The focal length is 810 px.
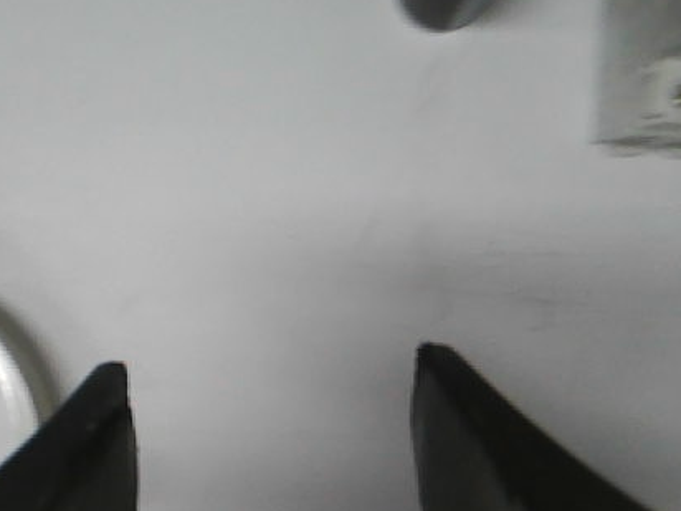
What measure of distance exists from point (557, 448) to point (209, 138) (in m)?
0.18

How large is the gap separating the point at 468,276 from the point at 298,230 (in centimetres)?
5.4

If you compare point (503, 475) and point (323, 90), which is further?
point (323, 90)

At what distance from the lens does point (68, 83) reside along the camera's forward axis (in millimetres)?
252

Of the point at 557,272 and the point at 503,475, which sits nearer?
the point at 503,475

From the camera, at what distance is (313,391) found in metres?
0.25

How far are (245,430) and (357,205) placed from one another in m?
0.08

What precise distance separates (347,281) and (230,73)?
0.249 ft

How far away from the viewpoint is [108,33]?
0.830ft

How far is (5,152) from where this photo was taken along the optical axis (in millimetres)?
250

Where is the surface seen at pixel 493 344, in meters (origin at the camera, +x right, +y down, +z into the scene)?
(0.046, 0.027, 0.256)

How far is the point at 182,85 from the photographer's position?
25.4 centimetres

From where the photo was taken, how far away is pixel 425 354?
0.372ft

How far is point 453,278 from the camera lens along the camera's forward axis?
256mm

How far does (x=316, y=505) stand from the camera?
9.86 inches

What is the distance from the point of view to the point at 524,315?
257 millimetres

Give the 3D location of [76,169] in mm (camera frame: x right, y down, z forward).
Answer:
(-83, -27, 251)

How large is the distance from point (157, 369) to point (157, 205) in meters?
0.05

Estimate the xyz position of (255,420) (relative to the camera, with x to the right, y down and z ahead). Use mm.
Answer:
(-26, 50, 250)

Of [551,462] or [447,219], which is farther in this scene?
[447,219]

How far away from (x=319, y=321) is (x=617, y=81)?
0.366 feet
